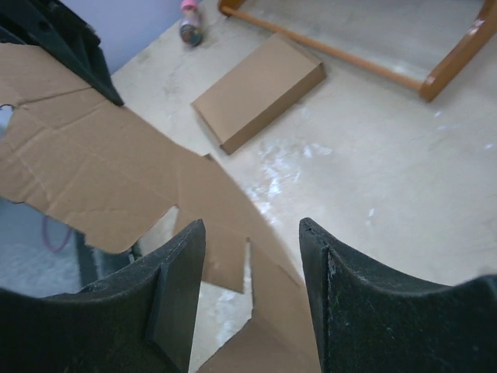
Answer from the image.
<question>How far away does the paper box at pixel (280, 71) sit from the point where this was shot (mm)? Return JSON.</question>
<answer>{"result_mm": 492}</answer>
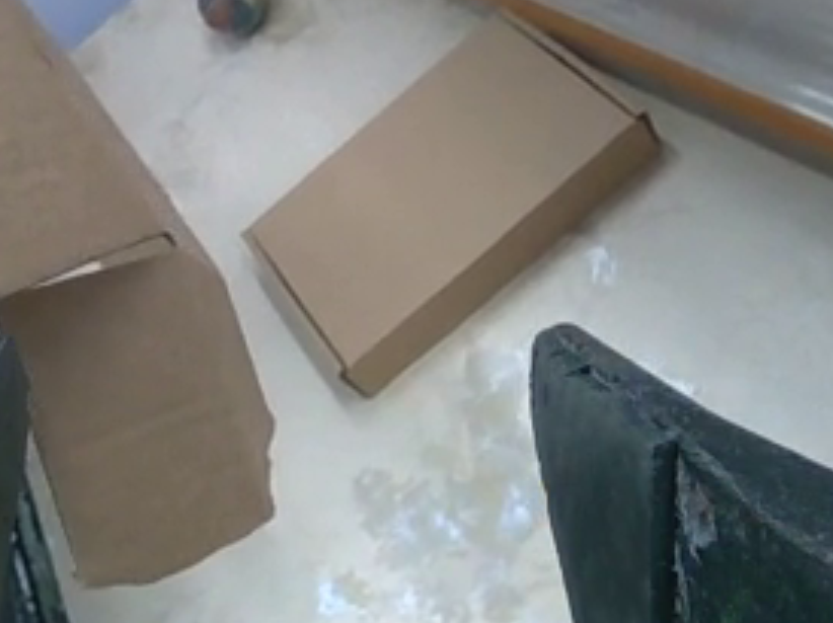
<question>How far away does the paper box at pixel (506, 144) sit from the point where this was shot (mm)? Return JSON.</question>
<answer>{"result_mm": 634}</answer>
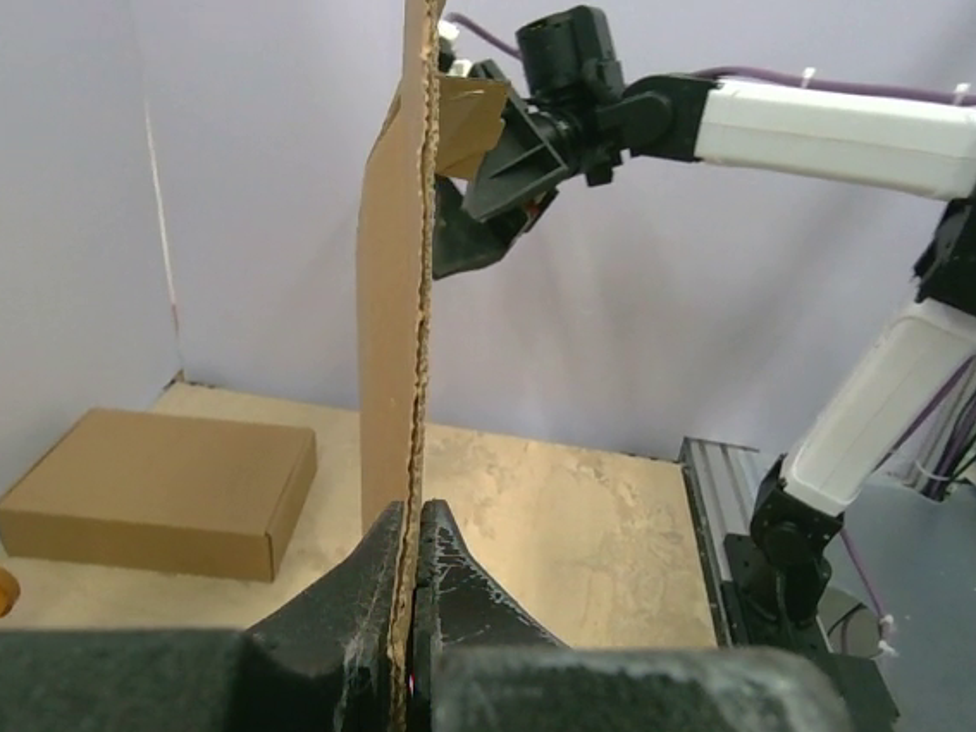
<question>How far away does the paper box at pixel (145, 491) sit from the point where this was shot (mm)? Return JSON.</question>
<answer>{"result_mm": 648}</answer>
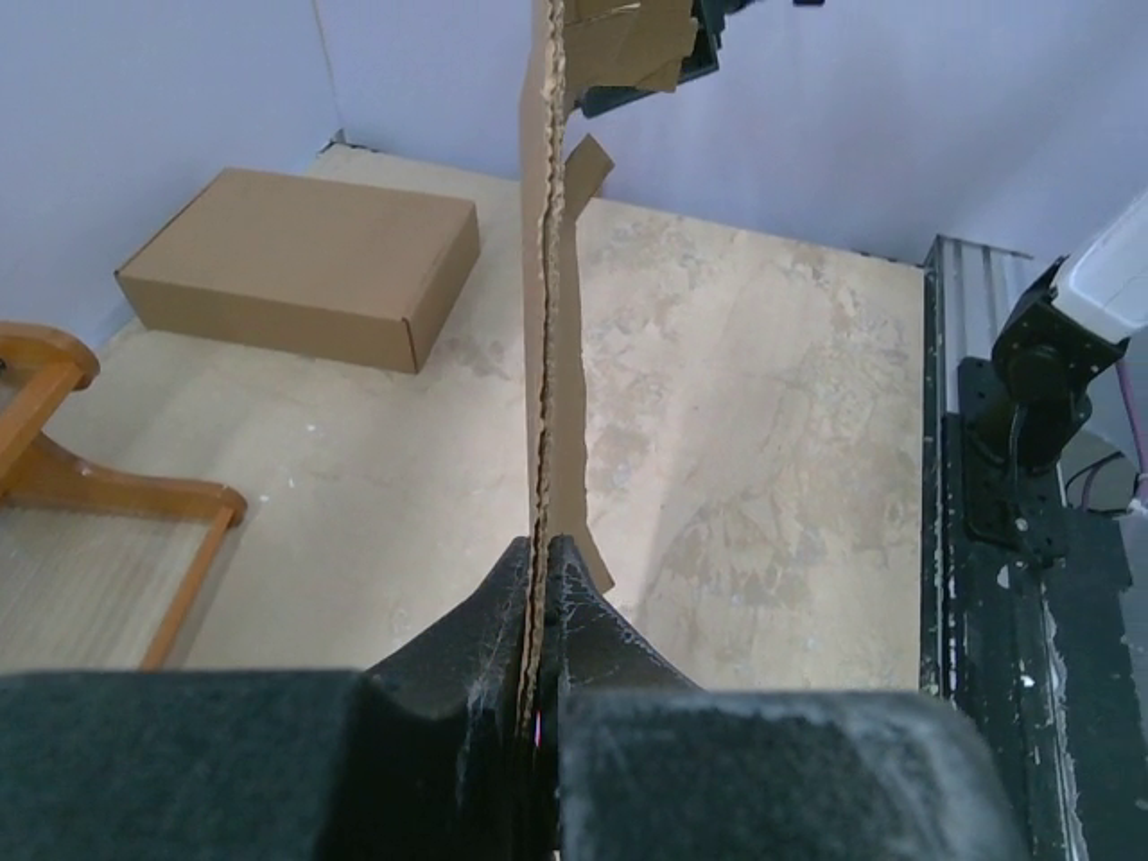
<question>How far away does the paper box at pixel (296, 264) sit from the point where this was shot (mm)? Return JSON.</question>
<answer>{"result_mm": 598}</answer>
